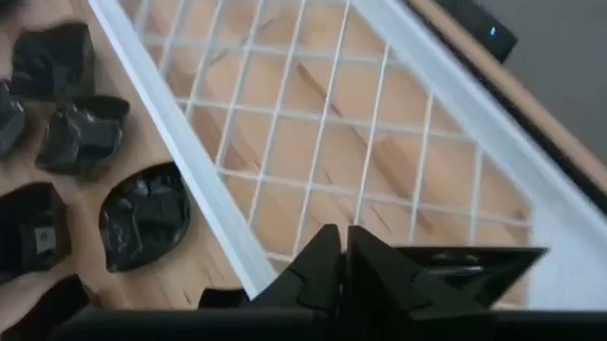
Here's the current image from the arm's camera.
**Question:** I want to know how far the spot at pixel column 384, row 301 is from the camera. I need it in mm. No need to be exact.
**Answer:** 70

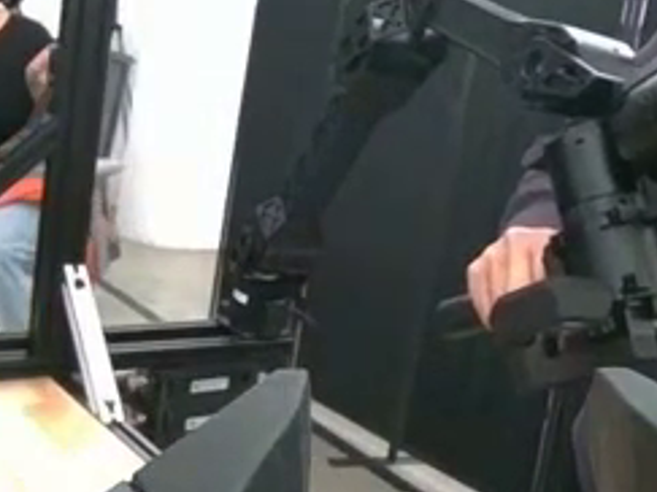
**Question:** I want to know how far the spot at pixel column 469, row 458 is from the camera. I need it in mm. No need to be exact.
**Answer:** 2326

